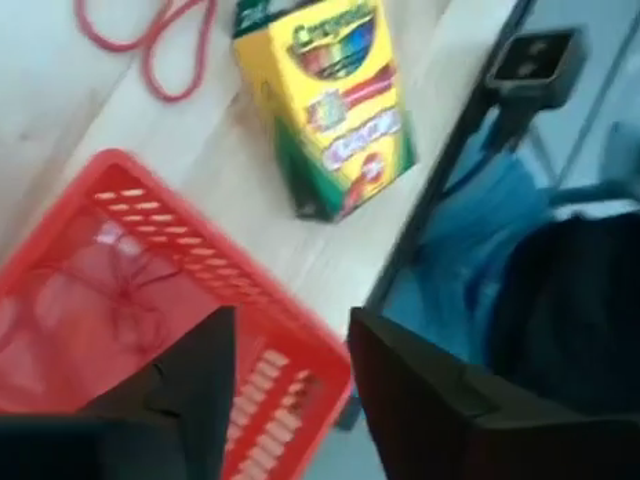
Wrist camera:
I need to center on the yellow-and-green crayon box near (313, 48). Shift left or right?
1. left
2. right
2. right
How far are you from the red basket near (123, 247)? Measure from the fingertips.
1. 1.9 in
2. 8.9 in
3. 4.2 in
3. 4.2 in
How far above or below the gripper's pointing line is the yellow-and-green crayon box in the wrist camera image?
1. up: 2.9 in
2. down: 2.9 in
1. up: 2.9 in
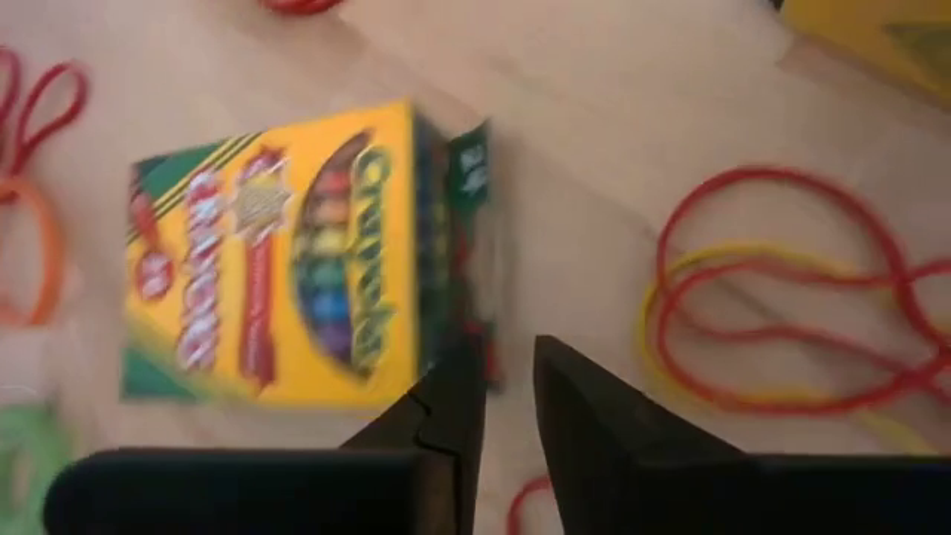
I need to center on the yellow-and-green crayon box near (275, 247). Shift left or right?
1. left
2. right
1. left
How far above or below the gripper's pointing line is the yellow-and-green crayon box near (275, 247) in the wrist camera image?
up: 0.7 in
